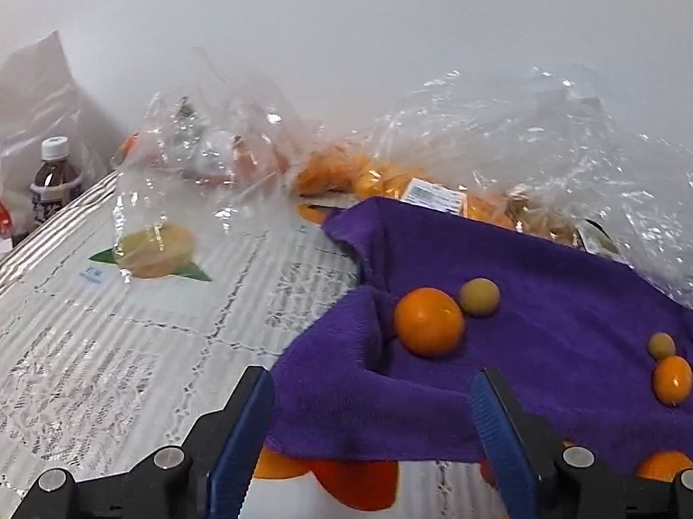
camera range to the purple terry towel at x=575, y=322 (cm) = 31.2
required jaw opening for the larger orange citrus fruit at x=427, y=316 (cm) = 4.0
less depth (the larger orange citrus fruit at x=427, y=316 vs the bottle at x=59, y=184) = larger orange citrus fruit
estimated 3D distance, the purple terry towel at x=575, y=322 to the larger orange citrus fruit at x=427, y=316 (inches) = 6.3
